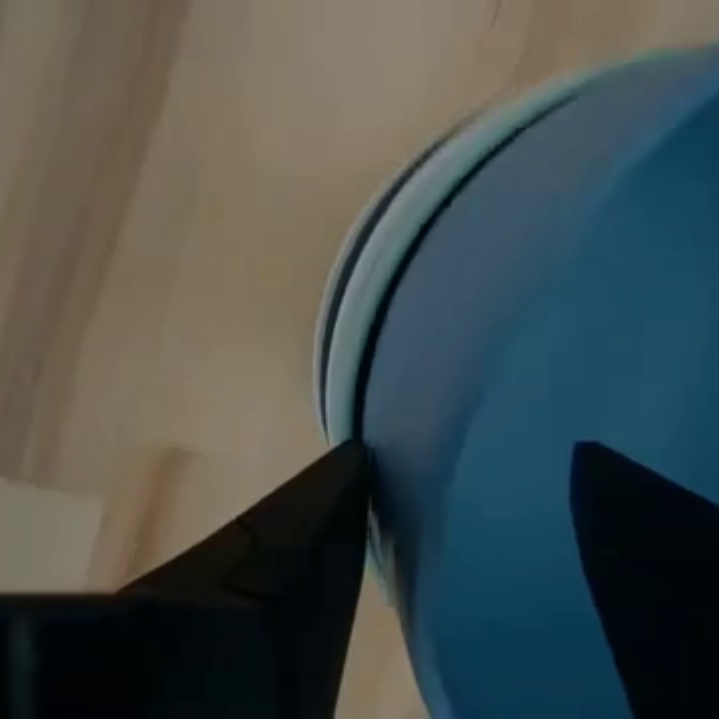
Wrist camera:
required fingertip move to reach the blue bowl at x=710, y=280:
Right: 0.066 meters, up: 0.018 meters and forward: 0.074 meters
